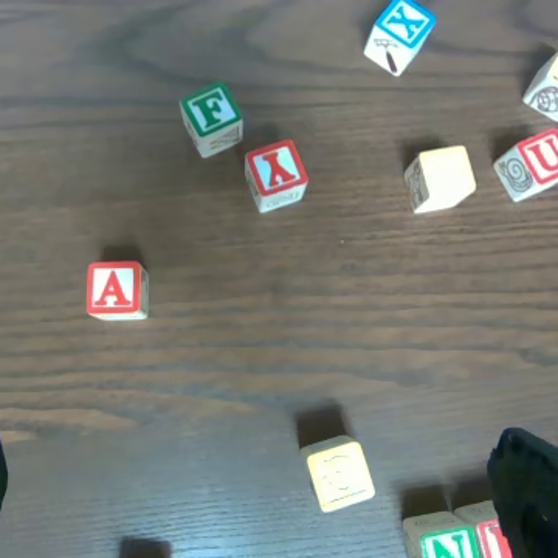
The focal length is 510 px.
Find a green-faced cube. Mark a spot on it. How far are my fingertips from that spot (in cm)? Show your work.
Where the fingertips would meet: pixel (238, 458), depth: about 9.5 cm
Green-faced cube: pixel (211, 110), depth: about 30.8 cm
Ahead = object depth - fingertip depth = 30.8 - 9.5 = 21.3 cm
Right of the fingertips: about -1.9 cm
Down from the fingertips: about -13.7 cm
Total distance = sqrt(ahead^2 + right^2 + down^2) = sqrt(21.3^2 + (-1.9)^2 + (-13.7)^2) = 25.4 cm
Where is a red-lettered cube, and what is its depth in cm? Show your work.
Location: (118, 289)
Edge pixels: (87, 291), (148, 291)
Apparent size = 148 - 87 = 61 px
True size: about 3.4 cm
Distance from the camera = focal length * true size / apparent size = 510 * 3.4 / 61 = 28.4 cm
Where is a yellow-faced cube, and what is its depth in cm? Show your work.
Location: (335, 456)
Edge pixels: (328, 441), (350, 504)
Apparent size = sqrt((350 - 328)^2 + (504 - 441)^2) = 67 px
True size: about 3.4 cm
Distance from the camera = focal length * true size / apparent size = 510 * 3.4 / 67 = 25.9 cm
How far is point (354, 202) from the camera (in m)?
0.330
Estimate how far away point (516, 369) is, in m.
0.312
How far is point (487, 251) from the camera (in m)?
0.325
